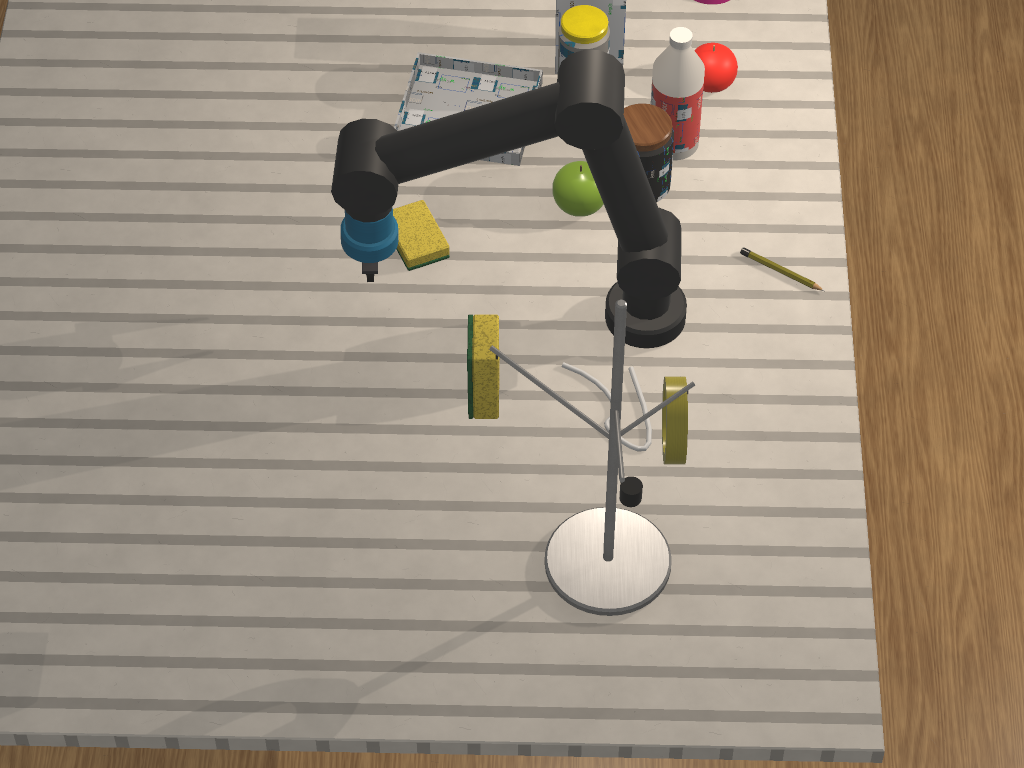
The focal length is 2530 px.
(1) which one closer to camera, the pencil @ [780, 269] or the cap @ [631, 492]? Answer in a sentence.
Solution: The cap is the nearer one.
(2) For my depth test, please say which of the point at [671, 173] and the sponge @ [483, 366] is the farther object. Tell me briefly.
Solution: The point at [671, 173].
(3) farther from camera: the point at [5, 208] or the point at [849, 121]? Answer in a sentence.
Solution: It would be the point at [849, 121].
(4) Would you say the point at [669, 20] or the point at [597, 568] is farther from the camera? Answer in a sentence.
Solution: The point at [669, 20], it's more distant.
(5) Estimate the distance between the camera and the point at [450, 102]. (Unit: m) Answer in a sentence.
Solution: It's about 3.55 m away.
(6) depth of the point at [2, 73]
(Unit: m) Tell me briefly.
Solution: Looks like 3.59 m.
